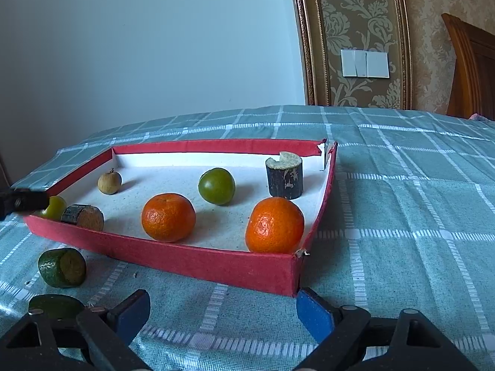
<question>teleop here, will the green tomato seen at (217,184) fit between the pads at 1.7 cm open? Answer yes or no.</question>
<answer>No</answer>
